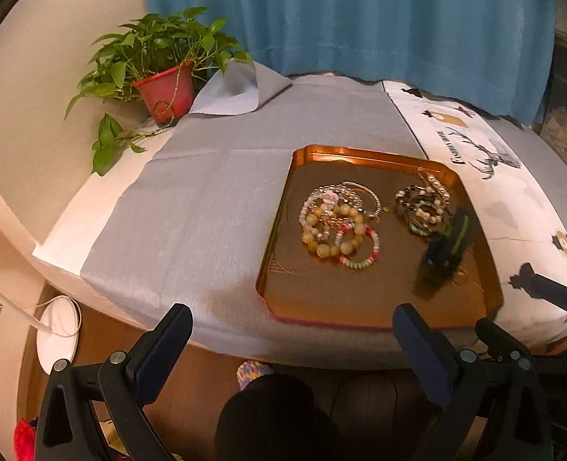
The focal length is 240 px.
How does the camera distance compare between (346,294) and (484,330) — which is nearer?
(484,330)

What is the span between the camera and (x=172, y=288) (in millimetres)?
230

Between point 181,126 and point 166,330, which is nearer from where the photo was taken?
point 166,330

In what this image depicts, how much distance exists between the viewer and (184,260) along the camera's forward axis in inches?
9.86

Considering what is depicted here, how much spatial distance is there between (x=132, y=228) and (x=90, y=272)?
0.300 feet

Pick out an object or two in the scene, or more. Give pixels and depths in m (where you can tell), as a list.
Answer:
- blue curtain (372, 21)
- copper tray (333, 294): 0.212 m
- white deer-print cloth (500, 189)
- potted plant (165, 91): 0.422 m
- black-and-green strap (446, 247): 0.179 m
- white disc (57, 337)

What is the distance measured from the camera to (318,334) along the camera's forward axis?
19.5cm

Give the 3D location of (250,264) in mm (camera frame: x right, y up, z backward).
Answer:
(-34, -34, -240)

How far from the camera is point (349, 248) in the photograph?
0.756 ft

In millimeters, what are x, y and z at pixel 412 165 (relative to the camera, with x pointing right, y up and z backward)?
(193, 98, -315)

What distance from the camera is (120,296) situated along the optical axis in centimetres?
24.5

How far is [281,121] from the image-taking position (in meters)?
0.441

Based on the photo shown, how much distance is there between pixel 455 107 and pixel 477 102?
0.085m

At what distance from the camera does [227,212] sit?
0.953ft

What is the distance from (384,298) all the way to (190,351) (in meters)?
0.699

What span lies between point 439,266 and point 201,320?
23.6cm

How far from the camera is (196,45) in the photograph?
39.0 centimetres

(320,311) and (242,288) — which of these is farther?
(242,288)
